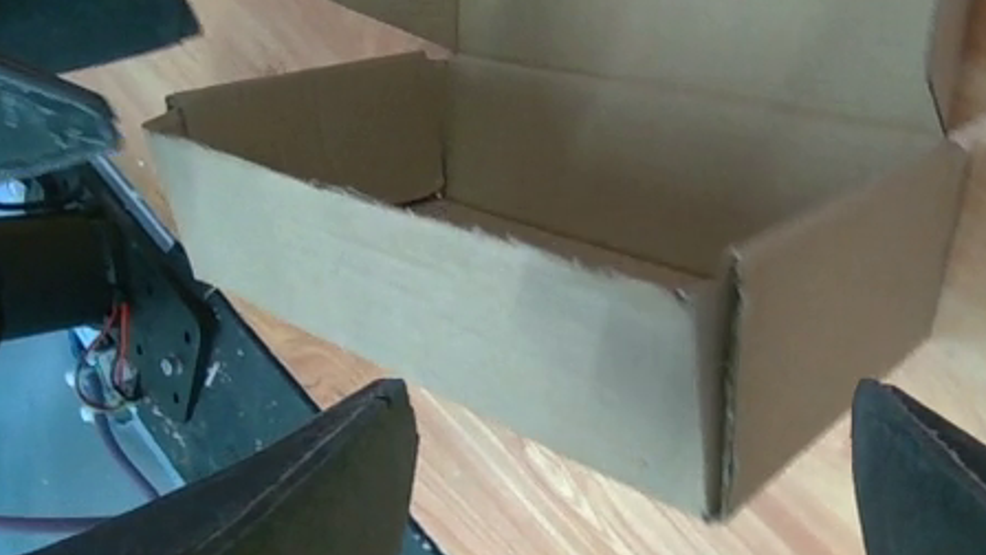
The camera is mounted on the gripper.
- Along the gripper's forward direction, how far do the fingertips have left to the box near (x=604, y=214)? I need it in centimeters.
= 12.1
